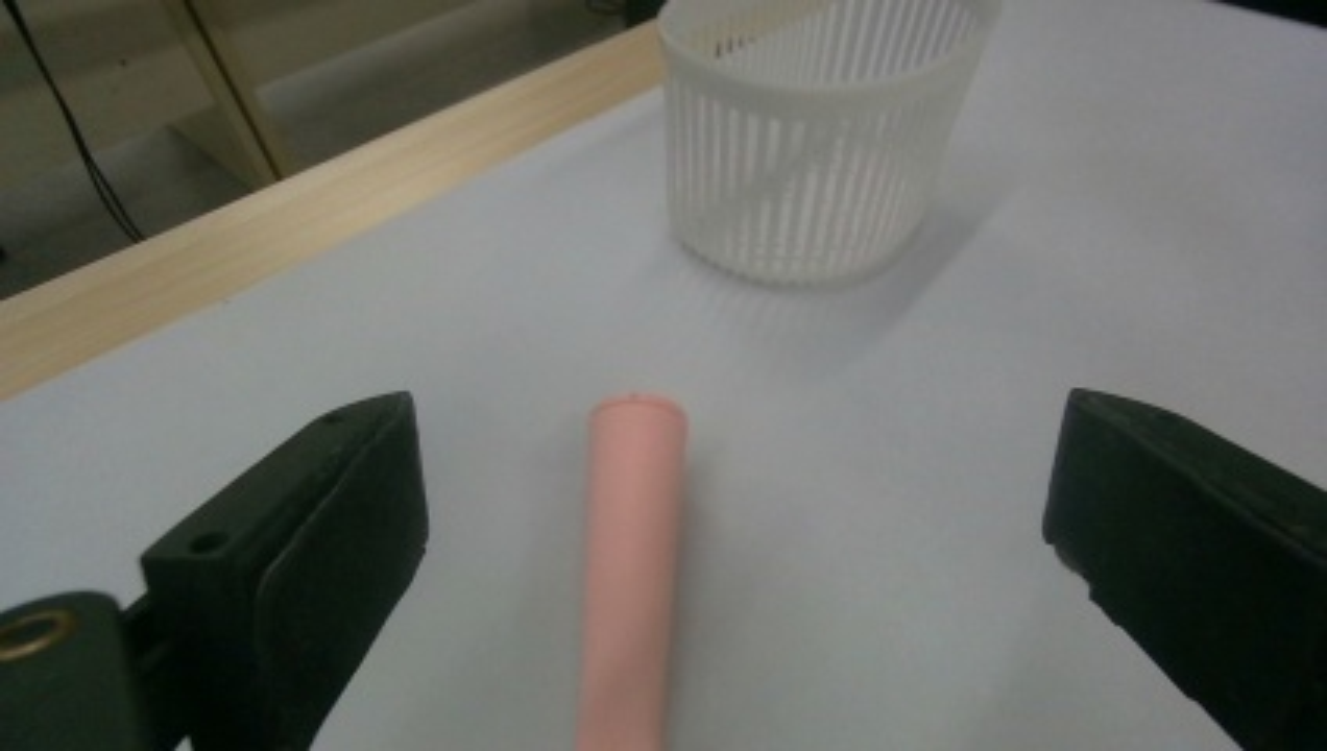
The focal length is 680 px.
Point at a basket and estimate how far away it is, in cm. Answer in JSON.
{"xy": [815, 142], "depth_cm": 22.4}
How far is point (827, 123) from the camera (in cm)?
21.8
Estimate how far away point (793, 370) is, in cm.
25.8
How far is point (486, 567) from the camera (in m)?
0.208
